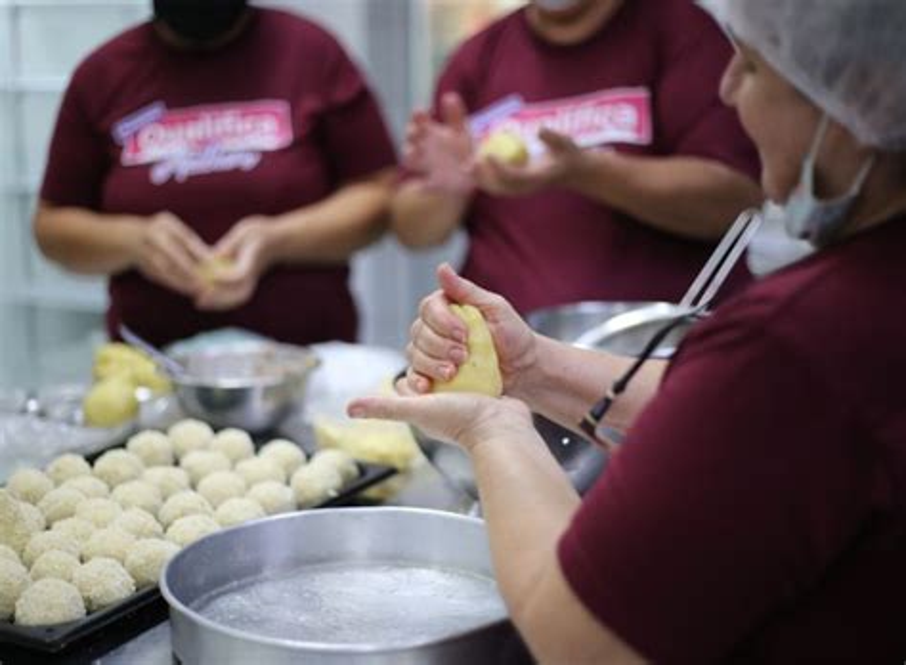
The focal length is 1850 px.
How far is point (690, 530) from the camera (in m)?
1.389
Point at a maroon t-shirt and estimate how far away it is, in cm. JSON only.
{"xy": [222, 159], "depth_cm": 251.5}
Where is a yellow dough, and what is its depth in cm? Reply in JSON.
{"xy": [476, 360], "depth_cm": 163.8}
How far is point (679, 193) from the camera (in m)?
2.339
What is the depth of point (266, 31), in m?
2.530
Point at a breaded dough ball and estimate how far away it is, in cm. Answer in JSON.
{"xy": [48, 602], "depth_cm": 164.3}
